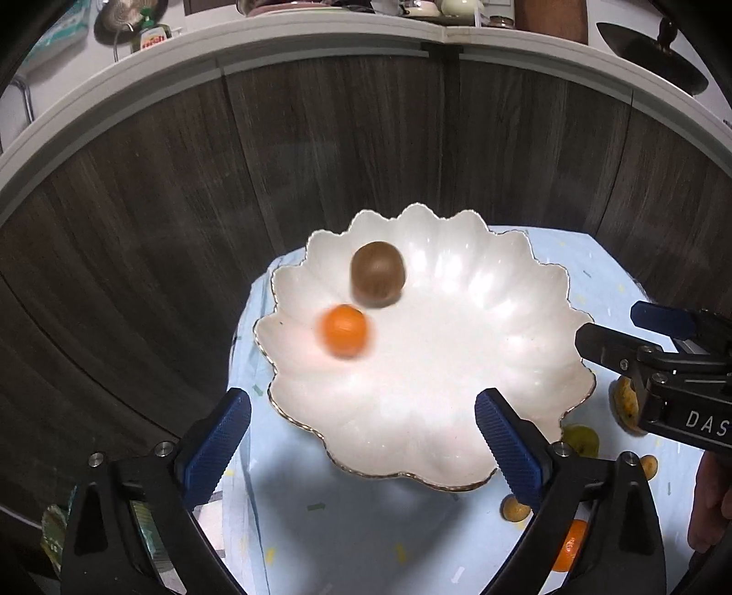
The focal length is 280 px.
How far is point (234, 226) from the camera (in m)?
0.367
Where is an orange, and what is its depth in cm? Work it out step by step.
Pixel: (344, 325)
Edge pixels: (344, 304), (344, 357)
Size in pixels = 357 - 304 = 53 px
Physical size: about 4.6 cm
Distance = focal length * physical size / size in pixels = 280 * 4.6 / 53 = 24.3 cm
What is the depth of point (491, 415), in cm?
9.4
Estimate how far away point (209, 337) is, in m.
0.436
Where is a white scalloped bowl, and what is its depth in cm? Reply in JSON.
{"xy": [481, 316], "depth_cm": 27.4}
